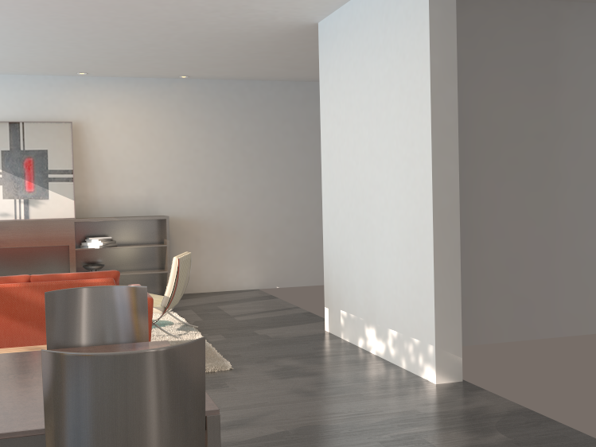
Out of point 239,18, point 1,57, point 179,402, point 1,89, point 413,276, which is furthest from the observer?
point 1,89

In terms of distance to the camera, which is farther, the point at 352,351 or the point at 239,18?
the point at 239,18

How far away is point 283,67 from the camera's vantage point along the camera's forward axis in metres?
9.55

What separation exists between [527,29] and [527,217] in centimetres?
172

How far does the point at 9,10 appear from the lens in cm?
632

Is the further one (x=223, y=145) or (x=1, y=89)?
(x=223, y=145)

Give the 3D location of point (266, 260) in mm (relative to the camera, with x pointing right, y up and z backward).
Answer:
(-473, -561, -10702)

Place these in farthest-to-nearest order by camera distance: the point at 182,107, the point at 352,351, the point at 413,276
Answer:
the point at 182,107 → the point at 352,351 → the point at 413,276

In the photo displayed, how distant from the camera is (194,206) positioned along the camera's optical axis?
33.9 ft

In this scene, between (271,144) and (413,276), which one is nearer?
(413,276)

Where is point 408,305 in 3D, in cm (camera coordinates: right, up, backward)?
(86, -64, -552)

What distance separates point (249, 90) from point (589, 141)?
5.25 metres

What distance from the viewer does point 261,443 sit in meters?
3.97

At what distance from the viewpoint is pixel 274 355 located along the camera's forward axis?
6.16 metres

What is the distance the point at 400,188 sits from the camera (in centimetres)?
558

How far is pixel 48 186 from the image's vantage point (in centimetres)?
939

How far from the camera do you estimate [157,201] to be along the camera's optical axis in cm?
1015

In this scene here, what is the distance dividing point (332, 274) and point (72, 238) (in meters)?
3.91

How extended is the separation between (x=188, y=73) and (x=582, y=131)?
17.5ft

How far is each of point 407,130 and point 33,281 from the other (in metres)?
3.04

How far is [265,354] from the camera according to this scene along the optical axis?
623cm

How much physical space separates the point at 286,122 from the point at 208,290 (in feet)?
9.18

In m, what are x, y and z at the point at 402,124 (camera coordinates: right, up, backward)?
(0.81, 0.77, -5.52)
